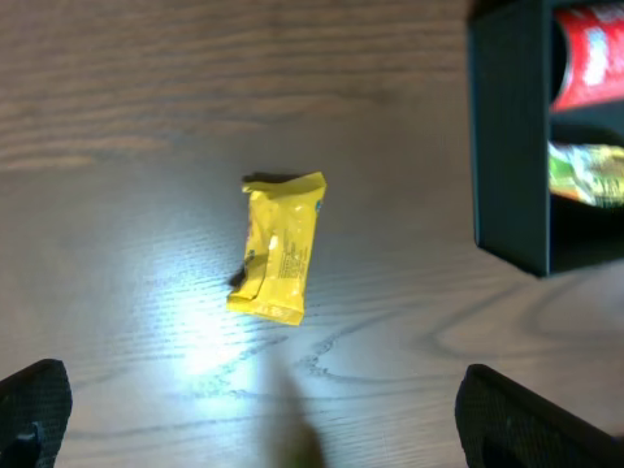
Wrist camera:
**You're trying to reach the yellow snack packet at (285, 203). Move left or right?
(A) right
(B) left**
A

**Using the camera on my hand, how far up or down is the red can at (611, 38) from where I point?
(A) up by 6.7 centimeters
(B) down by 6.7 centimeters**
A

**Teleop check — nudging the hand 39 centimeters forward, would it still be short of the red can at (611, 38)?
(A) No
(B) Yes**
A

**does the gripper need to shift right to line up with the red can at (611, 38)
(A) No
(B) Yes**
B

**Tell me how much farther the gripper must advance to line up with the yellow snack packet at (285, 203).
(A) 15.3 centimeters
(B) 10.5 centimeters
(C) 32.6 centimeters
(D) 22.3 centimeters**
D

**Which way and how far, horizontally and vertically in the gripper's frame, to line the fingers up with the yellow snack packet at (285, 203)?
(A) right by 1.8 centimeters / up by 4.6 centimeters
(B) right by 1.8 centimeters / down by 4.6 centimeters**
B

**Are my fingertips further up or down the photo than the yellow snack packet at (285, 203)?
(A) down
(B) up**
A

